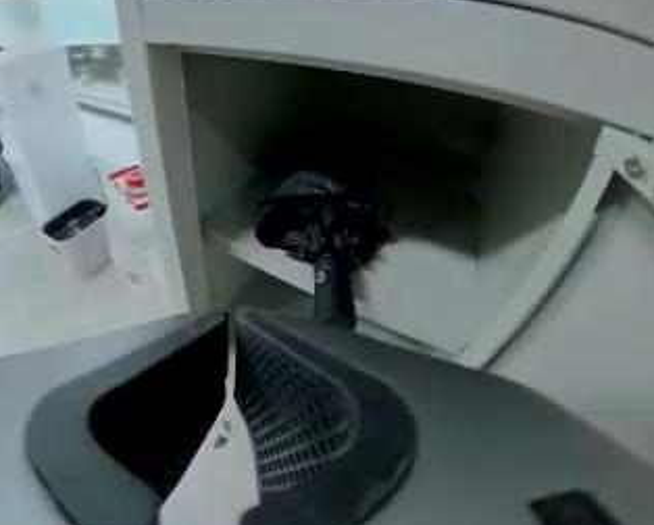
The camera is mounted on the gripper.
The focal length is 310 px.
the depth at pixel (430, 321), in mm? ~295 mm
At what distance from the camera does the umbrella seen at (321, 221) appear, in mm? ~277 mm
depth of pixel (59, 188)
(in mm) ~879 mm
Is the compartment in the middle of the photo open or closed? It's open.
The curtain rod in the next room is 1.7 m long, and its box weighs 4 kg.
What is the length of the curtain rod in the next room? 1.7 m
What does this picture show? A gripper's camera looks into a white cabinet compartment holding a folded black umbrella, with a bin on the floor off to the left.
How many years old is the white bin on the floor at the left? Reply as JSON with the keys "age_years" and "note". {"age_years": null, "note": "The bin's age can't be told from the photo."}
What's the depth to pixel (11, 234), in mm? ~974 mm
